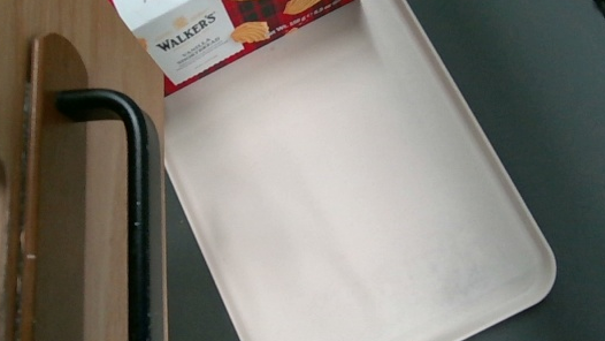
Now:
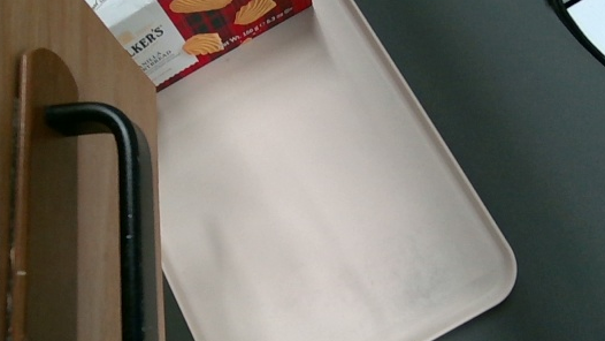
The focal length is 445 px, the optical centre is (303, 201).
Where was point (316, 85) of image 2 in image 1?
[361, 79]
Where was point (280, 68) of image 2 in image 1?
[325, 60]
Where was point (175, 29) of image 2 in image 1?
[227, 16]
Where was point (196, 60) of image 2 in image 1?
[241, 48]
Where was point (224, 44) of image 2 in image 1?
[271, 33]
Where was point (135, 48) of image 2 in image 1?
[187, 34]
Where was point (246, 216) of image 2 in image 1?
[288, 206]
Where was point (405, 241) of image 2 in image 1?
[445, 237]
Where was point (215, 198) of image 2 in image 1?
[257, 187]
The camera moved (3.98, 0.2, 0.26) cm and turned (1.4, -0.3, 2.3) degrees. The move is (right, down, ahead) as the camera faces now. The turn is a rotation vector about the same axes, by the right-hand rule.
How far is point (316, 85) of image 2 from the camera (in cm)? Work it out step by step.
Same point in image 1: (361, 79)
Lens distortion: small
With the camera's turn undone = (361, 79) rotated by (-1.4, 0.3, -2.3) degrees = (358, 88)
Parallax in x = 358 − 316 = 42 px
Pixels from centre = 358 − 303 = 55 px
Depth = (focal length × move right − pixels from centre × move ahead) / parallax = (445 × 3.98 − 55 × 0.26) / 42 = (1771.1 − 14.3) / 42 = 1756.8 / 42 = 41.8 cm
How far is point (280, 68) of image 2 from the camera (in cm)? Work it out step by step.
Same point in image 1: (325, 60)
Lens distortion: small
With the camera's turn undone = (325, 60) rotated by (-1.4, 0.3, -2.3) degrees = (322, 71)
Parallax in x = 322 − 280 = 42 px
Pixels from centre = 322 − 303 = 19 px
Depth = (focal length × move right − pixels from centre × move ahead) / parallax = (445 × 3.98 − 19 × 0.26) / 42 = (1771.1 − 4.94) / 42 = 1766.16 / 42 = 42.1 cm
